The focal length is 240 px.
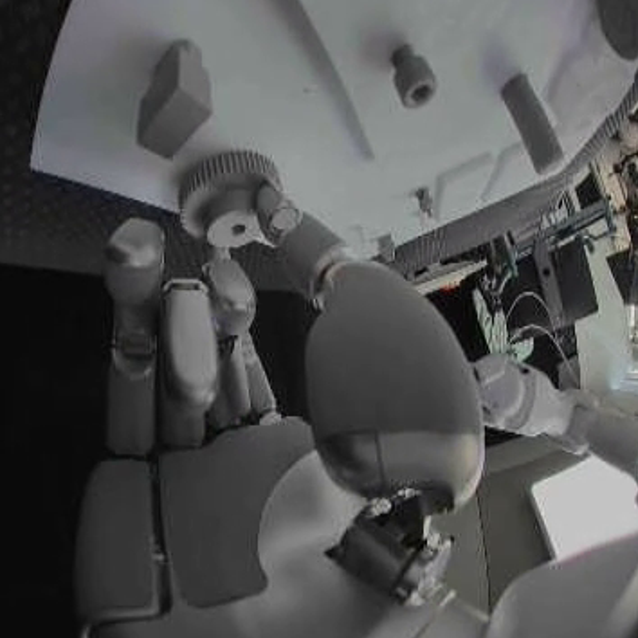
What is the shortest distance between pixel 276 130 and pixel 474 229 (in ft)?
1.567

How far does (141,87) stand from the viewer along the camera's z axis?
0.174ft

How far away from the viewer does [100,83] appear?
0.141 ft

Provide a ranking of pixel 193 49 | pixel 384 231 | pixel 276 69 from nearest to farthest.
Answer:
pixel 193 49, pixel 276 69, pixel 384 231

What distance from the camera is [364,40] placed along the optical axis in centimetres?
5.8

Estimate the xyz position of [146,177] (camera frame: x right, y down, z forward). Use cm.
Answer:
(-8.5, -5.6, 9.2)

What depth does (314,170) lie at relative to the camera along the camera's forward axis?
0.135 metres

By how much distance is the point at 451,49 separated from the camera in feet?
0.212

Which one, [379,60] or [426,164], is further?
[426,164]

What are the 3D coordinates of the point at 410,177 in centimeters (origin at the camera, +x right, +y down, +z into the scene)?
(7.5, -8.7, 17.4)

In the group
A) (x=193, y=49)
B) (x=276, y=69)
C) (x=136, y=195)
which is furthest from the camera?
(x=136, y=195)

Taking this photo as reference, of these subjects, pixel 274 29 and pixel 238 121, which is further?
pixel 238 121

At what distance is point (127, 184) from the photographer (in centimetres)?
9.0

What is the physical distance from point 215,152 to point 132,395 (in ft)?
0.305

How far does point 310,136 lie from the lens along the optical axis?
0.107 m

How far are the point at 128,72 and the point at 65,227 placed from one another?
4.35 inches

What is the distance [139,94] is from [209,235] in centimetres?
6.9

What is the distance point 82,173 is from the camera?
69 mm

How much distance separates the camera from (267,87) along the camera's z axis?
0.243ft

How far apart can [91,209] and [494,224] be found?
627 mm

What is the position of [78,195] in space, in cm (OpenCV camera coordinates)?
(-12.7, -5.0, 8.0)

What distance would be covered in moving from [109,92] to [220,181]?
61mm
